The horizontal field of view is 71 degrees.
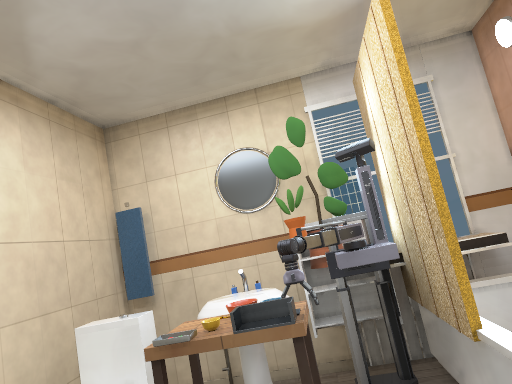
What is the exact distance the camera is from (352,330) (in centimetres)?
224.6

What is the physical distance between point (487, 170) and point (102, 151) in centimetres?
341.3

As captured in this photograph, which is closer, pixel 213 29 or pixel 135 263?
pixel 213 29

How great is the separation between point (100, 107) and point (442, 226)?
2773mm

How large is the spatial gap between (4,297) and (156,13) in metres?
1.868

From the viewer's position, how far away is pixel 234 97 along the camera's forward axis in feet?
10.929

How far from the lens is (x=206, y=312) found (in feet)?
7.547

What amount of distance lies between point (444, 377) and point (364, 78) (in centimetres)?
214.9

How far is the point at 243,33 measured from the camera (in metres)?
2.429

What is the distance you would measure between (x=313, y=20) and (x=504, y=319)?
8.091 ft

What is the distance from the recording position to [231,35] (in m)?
2.424

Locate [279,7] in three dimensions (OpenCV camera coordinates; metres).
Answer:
(0.148, -1.160, 2.235)

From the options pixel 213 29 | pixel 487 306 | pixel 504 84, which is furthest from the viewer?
pixel 504 84

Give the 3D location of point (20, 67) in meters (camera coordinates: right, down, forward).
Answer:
(-1.529, -0.808, 2.307)

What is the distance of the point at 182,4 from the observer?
6.683 feet

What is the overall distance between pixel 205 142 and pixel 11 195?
159.5cm

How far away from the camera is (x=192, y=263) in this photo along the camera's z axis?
3.215m

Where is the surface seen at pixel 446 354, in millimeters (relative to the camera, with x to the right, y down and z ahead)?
(1181, 1007, 2203)

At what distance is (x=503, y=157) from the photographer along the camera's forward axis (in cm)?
288.0

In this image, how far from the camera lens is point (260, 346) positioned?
2.318 meters

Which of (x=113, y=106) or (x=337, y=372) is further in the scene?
(x=113, y=106)

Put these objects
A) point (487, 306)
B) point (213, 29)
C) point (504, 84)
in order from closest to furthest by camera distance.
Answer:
1. point (213, 29)
2. point (487, 306)
3. point (504, 84)

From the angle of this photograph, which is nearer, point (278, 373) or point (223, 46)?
point (223, 46)
